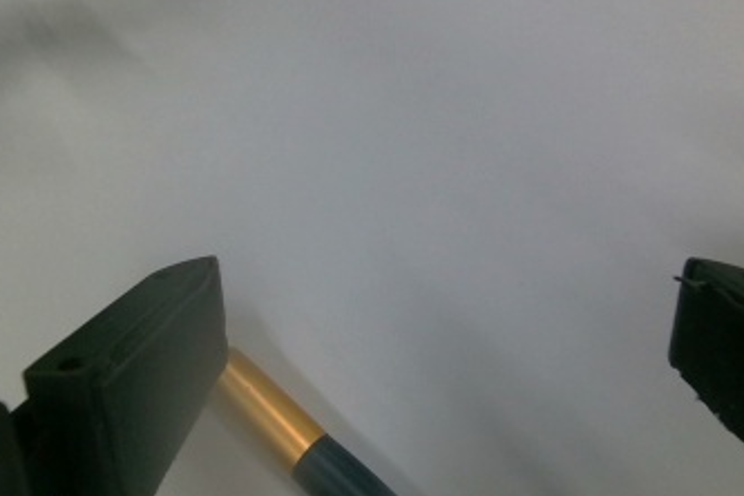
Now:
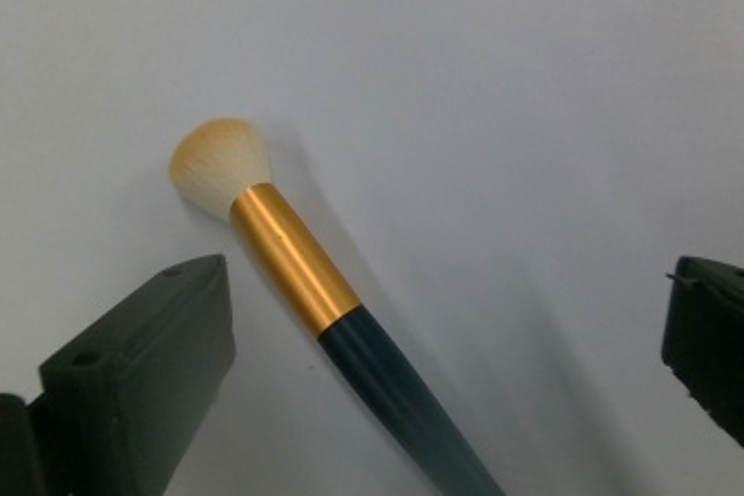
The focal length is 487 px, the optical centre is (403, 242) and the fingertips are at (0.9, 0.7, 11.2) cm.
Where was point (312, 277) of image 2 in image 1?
[279, 417]
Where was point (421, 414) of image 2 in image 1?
out of view
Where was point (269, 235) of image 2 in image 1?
[236, 387]
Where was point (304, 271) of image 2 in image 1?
[271, 413]
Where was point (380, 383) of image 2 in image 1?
out of view
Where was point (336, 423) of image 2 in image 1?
out of view
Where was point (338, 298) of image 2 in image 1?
[304, 431]
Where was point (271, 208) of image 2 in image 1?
[236, 365]
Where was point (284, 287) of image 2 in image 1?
[254, 432]
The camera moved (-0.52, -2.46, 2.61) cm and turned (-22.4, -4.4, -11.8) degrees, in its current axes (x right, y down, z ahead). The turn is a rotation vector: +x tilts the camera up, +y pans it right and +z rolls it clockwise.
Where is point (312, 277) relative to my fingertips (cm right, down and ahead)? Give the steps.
In image 1: (279, 417)
Lens distortion: small
Without the rotation = (279, 417) rotated by (22.4, 4.4, 11.8) degrees = (311, 197)
Disparity in y = 197 − 277 = -80 px
Pixels from centre = 197 − 242 = -45 px
Depth = (focal length × move down − pixels from centre × move ahead) ÷ disparity = (487 × (-2.46) − (-45) × 2.61) ÷ (-80) = (-1198.02 − (-117.45)) ÷ (-80) = -1080.57 ÷ (-80) = 13.5 cm
Right of the camera = (x − centre x) × depth ÷ focal length = (312 − 403) × 13.5 ÷ 487 = -2.5 cm
Down from the camera = (y − centre y) × depth ÷ focal length = (277 − 242) × 13.5 ÷ 487 = 1.0 cm
Offset = (right, down, depth) − fingertips = (-2.5, 1.0, 13.5) − (0.9, 0.7, 11.2) = (-3.4, 0.3, 2.3) cm
Between the fingers? no
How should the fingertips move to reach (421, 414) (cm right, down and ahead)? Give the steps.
In image 1: out of view, so can't triangulate
Depth by eye ≈ 13.1 cm
Right of the camera = (x − centre x) × depth ÷ focal length = (421 − 403) × 13.1 ÷ 487 = 0.5 cm
Down from the camera = (y − centre y) × depth ÷ focal length = (414 − 242) × 13.1 ÷ 487 = 4.6 cm
Offset = (right, down, depth) − fingertips = (0.5, 4.6, 13.1) − (0.9, 0.7, 11.2) = (-0.4, 3.9, 1.9) cm
Between the fingers? no
